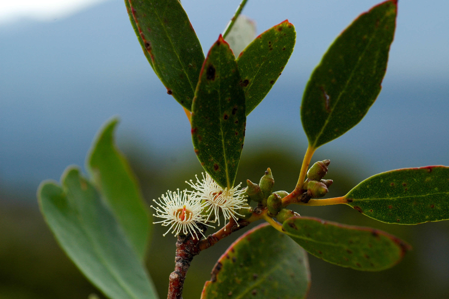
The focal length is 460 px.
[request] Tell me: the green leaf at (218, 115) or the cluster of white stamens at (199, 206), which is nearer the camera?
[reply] the green leaf
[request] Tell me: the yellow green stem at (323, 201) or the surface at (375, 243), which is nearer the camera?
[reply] the surface at (375, 243)
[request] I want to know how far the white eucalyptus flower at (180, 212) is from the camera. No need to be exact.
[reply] roughly 13 centimeters
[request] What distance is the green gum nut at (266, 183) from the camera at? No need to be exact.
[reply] roughly 12 centimeters
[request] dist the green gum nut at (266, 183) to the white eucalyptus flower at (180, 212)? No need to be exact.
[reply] roughly 3 centimeters
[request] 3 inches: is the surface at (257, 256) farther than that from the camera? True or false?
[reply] true
